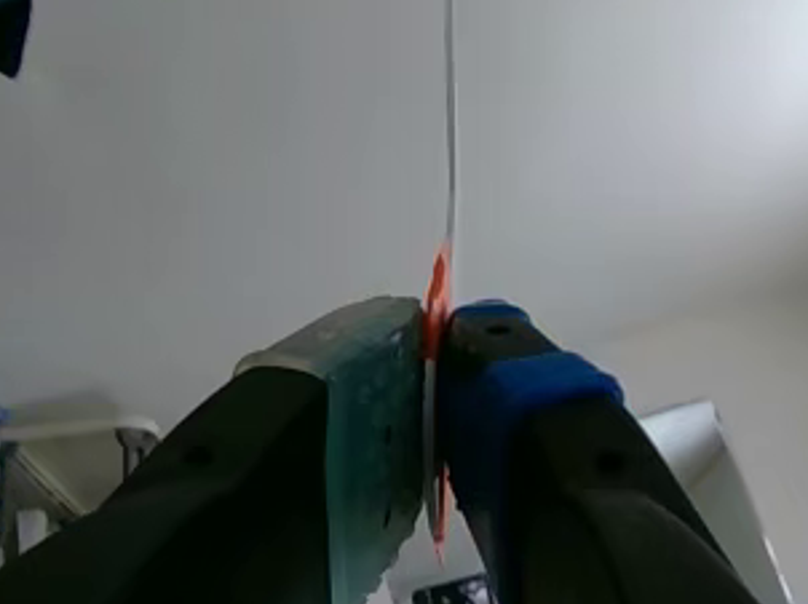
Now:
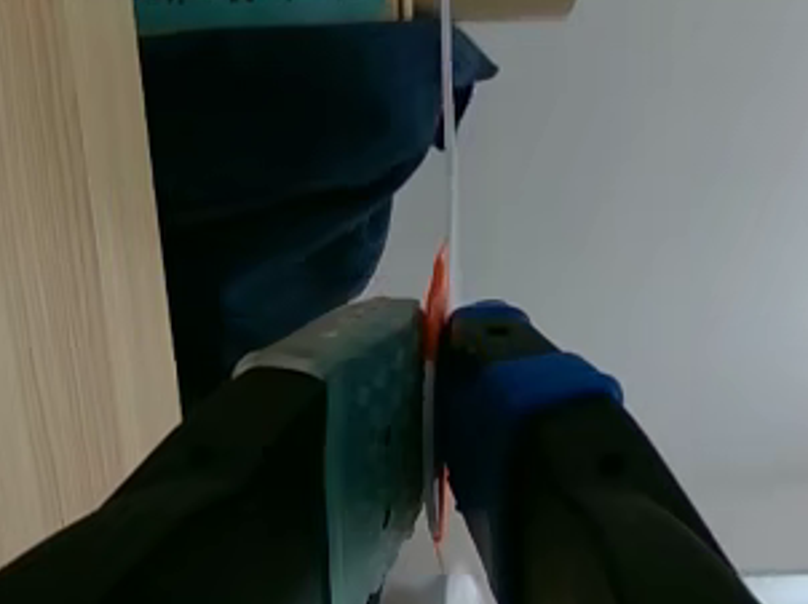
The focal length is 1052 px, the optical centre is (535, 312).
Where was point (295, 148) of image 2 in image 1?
out of view
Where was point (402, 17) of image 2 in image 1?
out of view
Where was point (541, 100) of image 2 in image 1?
[193, 9]
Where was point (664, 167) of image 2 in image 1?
[350, 55]
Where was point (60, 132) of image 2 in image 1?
out of view
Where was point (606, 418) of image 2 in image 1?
on the gripper
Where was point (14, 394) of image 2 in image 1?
out of view
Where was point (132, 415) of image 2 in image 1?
out of view
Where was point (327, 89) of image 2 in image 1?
out of view
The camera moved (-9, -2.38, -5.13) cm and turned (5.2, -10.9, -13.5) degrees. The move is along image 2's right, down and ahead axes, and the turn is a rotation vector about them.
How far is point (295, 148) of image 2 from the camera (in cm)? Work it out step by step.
Same point in image 1: out of view, so can't triangulate
Depth ≈ 54.7 cm
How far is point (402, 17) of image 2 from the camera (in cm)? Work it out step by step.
Same point in image 1: out of view, so can't triangulate
Depth ≈ 55.9 cm
